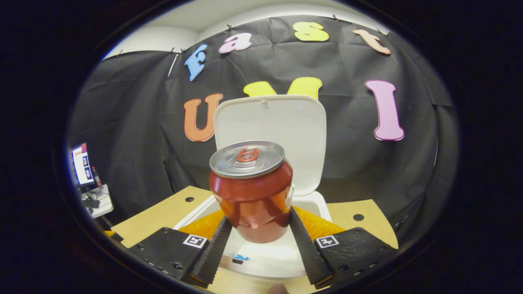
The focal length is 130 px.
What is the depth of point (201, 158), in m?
0.727
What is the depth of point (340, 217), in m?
0.431
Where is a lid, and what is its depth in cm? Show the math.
Position in the image: (247, 159)
Edges: (209, 164), (284, 154)
Span in pixels = sqrt((284 - 209)**2 + (164 - 154)**2) = 76 px
Physical span ~ 5.2 cm
Depth = focal length * physical span / span in pixels = 130 * 5.2 / 76 = 8.9 cm
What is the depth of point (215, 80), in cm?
61.6
